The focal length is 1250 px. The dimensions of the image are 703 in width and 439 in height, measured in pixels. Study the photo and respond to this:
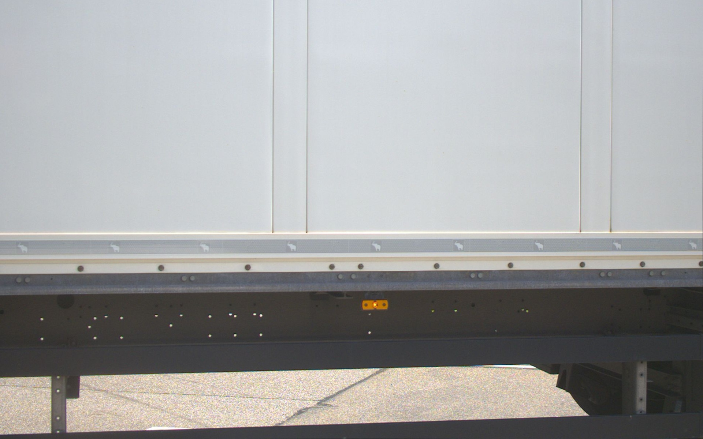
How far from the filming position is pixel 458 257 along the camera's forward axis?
4.78 metres

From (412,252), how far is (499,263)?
35 centimetres

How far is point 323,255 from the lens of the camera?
4.70 meters

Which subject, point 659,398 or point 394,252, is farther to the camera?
point 659,398

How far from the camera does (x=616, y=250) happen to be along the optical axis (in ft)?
16.2

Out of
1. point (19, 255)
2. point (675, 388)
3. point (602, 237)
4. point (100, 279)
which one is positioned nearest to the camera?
point (19, 255)

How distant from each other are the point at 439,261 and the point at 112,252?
1219 mm

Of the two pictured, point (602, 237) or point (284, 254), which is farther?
point (602, 237)

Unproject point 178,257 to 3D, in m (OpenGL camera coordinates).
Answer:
(-0.62, -0.15, -4.58)

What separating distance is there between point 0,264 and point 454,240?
1.80 m

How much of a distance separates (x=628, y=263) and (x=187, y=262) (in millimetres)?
1704

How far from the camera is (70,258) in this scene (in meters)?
4.51

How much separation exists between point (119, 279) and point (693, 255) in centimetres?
224

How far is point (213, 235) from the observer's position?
4.96 metres

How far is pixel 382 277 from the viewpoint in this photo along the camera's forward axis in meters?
5.05

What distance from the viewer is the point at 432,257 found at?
15.5 ft

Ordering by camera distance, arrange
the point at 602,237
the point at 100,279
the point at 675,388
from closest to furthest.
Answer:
the point at 100,279 < the point at 602,237 < the point at 675,388

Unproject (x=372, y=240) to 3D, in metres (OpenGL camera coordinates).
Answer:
(0.09, -0.10, -5.02)

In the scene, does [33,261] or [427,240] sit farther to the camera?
[427,240]

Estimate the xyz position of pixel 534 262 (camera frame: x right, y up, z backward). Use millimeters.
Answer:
(711, -181, -4801)

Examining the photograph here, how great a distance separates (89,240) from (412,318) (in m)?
1.28

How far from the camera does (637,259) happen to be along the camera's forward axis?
488 centimetres

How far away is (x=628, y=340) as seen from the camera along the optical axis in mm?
5353
